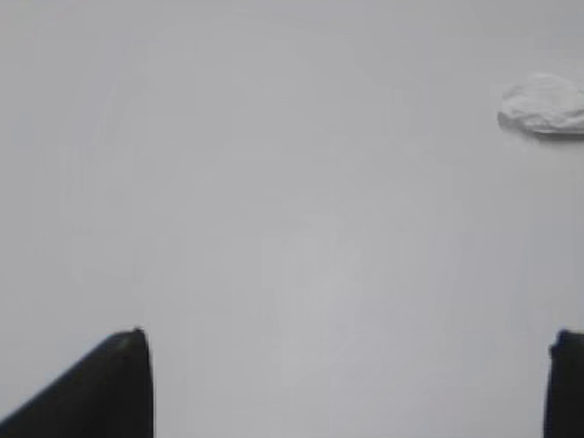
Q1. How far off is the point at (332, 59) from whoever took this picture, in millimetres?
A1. 413 millimetres

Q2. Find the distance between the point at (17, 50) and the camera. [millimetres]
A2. 429 millimetres

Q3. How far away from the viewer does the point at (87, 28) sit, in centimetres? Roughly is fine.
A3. 43 centimetres

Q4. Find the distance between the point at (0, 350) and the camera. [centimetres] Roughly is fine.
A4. 37 centimetres

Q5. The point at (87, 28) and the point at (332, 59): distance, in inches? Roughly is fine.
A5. 5 inches

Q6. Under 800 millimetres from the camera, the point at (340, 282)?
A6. Yep

